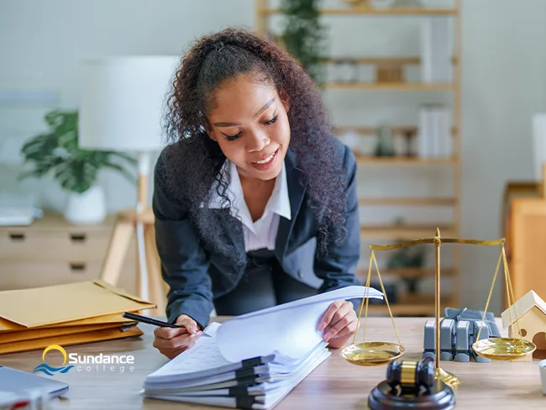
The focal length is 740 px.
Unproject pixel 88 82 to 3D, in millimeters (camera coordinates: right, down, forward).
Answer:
(-673, -446, 2701)

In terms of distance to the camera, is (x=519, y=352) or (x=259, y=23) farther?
(x=259, y=23)

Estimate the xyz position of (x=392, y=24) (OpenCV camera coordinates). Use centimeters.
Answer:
(61, -93, 380)

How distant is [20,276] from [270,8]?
177cm

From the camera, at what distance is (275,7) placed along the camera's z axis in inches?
150

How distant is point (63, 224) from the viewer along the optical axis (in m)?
3.52

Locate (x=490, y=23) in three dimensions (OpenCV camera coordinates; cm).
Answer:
(111, -92, 377)

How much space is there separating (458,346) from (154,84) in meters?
1.66

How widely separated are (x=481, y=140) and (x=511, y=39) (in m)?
0.53

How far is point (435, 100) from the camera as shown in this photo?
382cm

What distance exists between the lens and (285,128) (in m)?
1.51

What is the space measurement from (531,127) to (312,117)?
98.1 inches

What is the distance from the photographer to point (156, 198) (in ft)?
5.58

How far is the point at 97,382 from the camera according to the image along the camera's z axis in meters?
1.23

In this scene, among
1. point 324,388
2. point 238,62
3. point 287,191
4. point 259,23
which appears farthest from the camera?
point 259,23

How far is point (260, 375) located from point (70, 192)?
8.79 ft

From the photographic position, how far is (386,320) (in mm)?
1587

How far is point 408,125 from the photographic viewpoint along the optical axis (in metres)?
3.83

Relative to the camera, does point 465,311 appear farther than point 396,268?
No

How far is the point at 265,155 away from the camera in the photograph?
1.49m

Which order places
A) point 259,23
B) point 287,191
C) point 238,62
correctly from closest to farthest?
point 238,62
point 287,191
point 259,23

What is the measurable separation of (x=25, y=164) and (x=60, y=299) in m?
2.48
